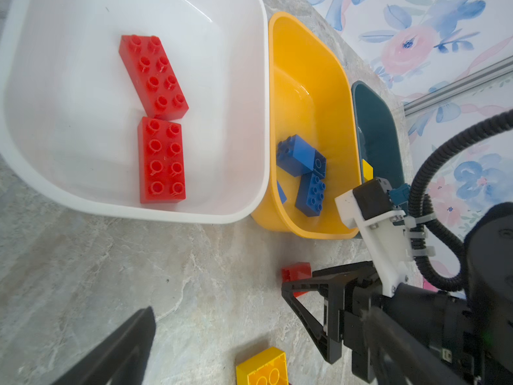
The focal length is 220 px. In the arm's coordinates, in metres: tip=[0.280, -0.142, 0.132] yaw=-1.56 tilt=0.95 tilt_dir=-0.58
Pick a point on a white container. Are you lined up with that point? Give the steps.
White container: pixel (65, 112)
Spot straight below the gripper: (168, 291)
Gap right in the image ≈ -0.089 m
Gap up in the image ≈ 0.122 m
Image right, in the arm's axes = (cos(yaw), sin(yaw)) = (cos(-1.56), sin(-1.56)) = (0.011, -1.000)
Image up, in the arm's axes = (-sin(yaw), cos(yaw)) = (1.000, 0.011)
Move = gap right × image right + gap up × image up = -0.089 × (0.011, -1.000) + 0.122 × (1.000, 0.011) = (0.121, 0.090) m
Target = tip + move = (0.280, -0.142) + (0.121, 0.090) = (0.401, -0.052) m
Distance to move = √(0.121² + 0.090²) = 0.151 m
Lined up (within 0.02 m)? 0.151 ≥ 0.02, so no
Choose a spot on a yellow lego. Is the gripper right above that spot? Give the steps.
Yellow lego: pixel (262, 370)
Spot straight below the gripper: (168, 291)
Gap right in the image ≈ 0.087 m
Gap up in the image ≈ -0.070 m
Image right, in the arm's axes = (cos(yaw), sin(yaw)) = (cos(-1.56), sin(-1.56)) = (0.011, -1.000)
Image up, in the arm's axes = (-sin(yaw), cos(yaw)) = (1.000, 0.011)
Move = gap right × image right + gap up × image up = 0.087 × (0.011, -1.000) + (-0.070) × (1.000, 0.011) = (-0.069, -0.088) m
Target = tip + move = (0.280, -0.142) + (-0.069, -0.088) = (0.211, -0.230) m
Distance to move = √((-0.069)² + (-0.088)²) = 0.112 m
Lined up (within 0.02 m)? 0.112 ≥ 0.02, so no
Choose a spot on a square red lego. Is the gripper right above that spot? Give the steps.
Square red lego: pixel (160, 152)
Spot straight below the gripper: (168, 291)
Gap right in the image ≈ -0.025 m
Gap up in the image ≈ 0.103 m
Image right, in the arm's axes = (cos(yaw), sin(yaw)) = (cos(-1.56), sin(-1.56)) = (0.011, -1.000)
Image up, in the arm's axes = (-sin(yaw), cos(yaw)) = (1.000, 0.011)
Move = gap right × image right + gap up × image up = -0.025 × (0.011, -1.000) + 0.103 × (1.000, 0.011) = (0.103, 0.026) m
Target = tip + move = (0.280, -0.142) + (0.103, 0.026) = (0.383, -0.116) m
Distance to move = √(0.103² + 0.026²) = 0.106 m
Lined up (within 0.02 m)? 0.106 ≥ 0.02, so no
